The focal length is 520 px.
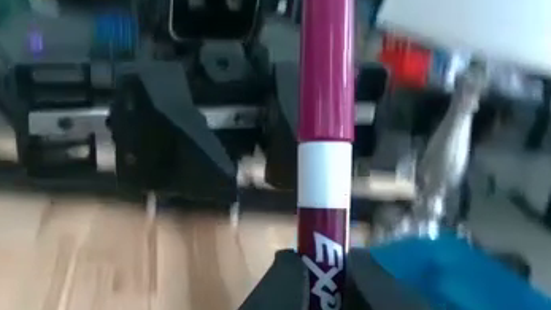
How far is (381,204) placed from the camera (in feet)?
2.55

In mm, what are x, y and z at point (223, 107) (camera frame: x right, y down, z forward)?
(-26, -23, 254)

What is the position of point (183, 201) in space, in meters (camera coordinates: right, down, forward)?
(-0.125, 0.063, 0.698)

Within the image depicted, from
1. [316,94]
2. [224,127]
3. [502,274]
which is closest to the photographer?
[316,94]

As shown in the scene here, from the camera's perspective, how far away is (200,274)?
0.55 meters

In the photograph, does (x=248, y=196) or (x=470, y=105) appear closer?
(x=470, y=105)

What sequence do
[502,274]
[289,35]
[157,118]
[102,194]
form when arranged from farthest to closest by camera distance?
[102,194], [502,274], [289,35], [157,118]

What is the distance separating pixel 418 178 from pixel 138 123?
1.629 feet

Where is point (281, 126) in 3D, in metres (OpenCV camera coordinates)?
(0.003, -0.012, 0.227)

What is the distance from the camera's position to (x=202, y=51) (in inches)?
10.03

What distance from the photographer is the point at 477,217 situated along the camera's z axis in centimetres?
312.6

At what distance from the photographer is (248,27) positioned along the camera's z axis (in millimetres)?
264

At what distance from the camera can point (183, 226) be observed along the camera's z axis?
2.079ft

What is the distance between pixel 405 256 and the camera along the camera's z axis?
1.907ft

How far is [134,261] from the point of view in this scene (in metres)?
0.55

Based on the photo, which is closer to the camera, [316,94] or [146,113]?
[316,94]

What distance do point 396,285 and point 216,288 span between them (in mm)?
470

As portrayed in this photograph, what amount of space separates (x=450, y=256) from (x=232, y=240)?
0.866ft

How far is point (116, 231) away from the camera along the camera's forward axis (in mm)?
594

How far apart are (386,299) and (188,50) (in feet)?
0.67

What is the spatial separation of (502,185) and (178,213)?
131.67 inches

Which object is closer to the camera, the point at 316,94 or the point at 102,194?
the point at 316,94

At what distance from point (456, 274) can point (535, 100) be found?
2.70 meters
